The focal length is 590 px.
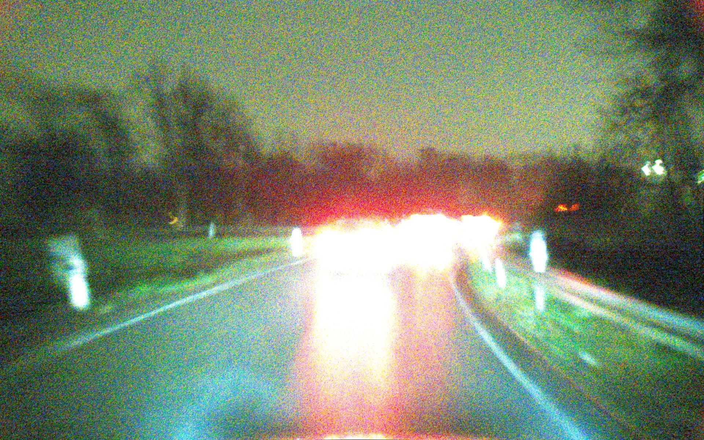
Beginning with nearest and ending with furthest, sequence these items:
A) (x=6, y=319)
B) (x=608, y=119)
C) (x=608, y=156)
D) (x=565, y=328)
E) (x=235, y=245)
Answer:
(x=565, y=328)
(x=6, y=319)
(x=608, y=119)
(x=608, y=156)
(x=235, y=245)

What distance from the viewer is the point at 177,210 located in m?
54.1

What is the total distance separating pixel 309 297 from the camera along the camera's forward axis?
1116cm

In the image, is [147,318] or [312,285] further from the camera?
[312,285]

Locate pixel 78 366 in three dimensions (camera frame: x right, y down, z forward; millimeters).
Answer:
(-2857, 1465, 6058)

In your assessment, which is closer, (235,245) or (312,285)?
(312,285)

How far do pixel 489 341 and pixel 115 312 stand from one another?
19.0 feet

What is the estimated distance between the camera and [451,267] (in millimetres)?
19489

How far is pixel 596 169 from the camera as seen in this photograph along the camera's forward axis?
23192 mm

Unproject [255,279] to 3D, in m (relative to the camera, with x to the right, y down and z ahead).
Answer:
(-2.50, 1.46, 14.51)

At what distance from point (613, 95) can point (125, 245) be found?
1044 inches

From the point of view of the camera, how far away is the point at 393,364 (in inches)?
258

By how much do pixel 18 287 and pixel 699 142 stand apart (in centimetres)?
1651

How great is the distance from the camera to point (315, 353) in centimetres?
683

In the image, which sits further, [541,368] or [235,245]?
[235,245]

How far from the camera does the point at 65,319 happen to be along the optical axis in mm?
8836

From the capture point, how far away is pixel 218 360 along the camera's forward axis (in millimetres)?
6363

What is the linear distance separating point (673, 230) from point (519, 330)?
7.62 metres

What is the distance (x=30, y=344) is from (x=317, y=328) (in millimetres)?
3497

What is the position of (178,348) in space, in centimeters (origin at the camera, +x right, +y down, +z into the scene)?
(-211, 148, 698)

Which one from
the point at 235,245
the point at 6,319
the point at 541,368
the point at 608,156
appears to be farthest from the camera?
the point at 235,245

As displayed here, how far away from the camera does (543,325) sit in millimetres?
8435

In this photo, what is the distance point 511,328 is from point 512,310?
4.75 feet
